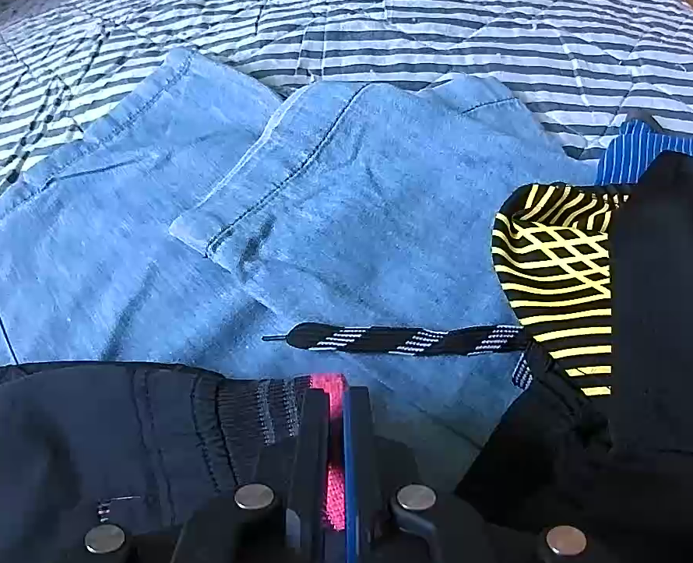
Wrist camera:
Say the depth of point (505,353). Give it in millimeters. Just the number.
181

Say the depth of point (446,309). Give it in millimeters. Just the number.
193

Say the depth of point (592,374). Give it in millimeters. Just the number.
141

Say the depth of point (115,208). Give it in millimeters. Just the number.
240

Say the depth of point (678,337). Give it in millimeters. Just the number.
125

Say the depth of point (407,264). Give it in millimeters. Just the number.
206

Less than 70 mm between the lens and point (102,460)?
No.

What is the distance between point (592,374) and point (505,353), measured point to point in millimeters? Just the number.
43

